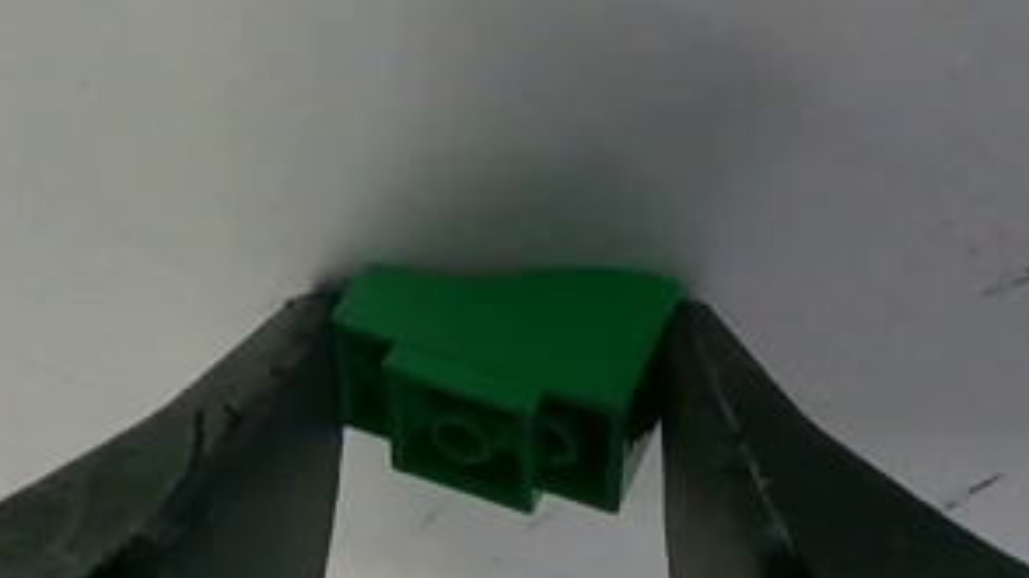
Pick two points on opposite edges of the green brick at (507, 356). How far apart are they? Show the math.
True span ≈ 2.3 cm
Edge pixels: (505, 505), (509, 274)
Span in pixels = sqrt((509 - 505)^2 + (505 - 274)^2) = 231 px
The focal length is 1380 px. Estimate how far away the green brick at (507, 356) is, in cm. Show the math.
Depth = focal length * true span / span in pixels = 1380 * 2.3 / 231 = 13.7 cm
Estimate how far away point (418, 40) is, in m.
0.13
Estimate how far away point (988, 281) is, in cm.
14.5
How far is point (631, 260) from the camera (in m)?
0.14
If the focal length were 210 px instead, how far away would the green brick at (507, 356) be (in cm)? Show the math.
Depth = focal length * true span / span in pixels = 210 * 2.3 / 231 = 2.1 cm
